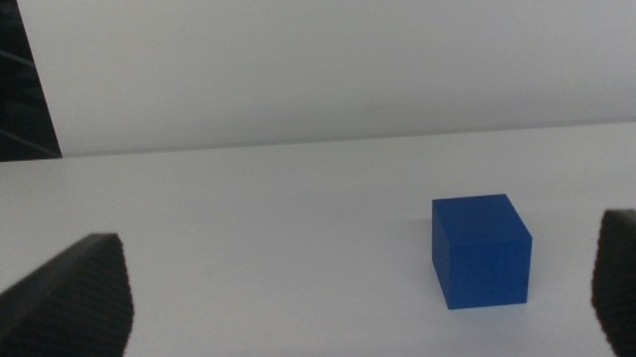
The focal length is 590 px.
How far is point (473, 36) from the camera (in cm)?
60.4
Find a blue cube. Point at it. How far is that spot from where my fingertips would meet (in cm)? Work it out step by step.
Where the fingertips would meet: at (362, 266), depth ≈ 11.9 cm
Blue cube: at (482, 252), depth ≈ 35.6 cm
Ahead = object depth − fingertip depth = 35.6 − 11.9 = 23.7 cm
Right of the fingertips ≈ 7.9 cm
Down from the fingertips ≈ 4.9 cm
Straight-line distance = √(ahead² + right² + down²) = √(23.7² + 7.9² + 4.9²) = 25.5 cm
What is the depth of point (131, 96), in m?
0.61
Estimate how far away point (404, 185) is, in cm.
51.5
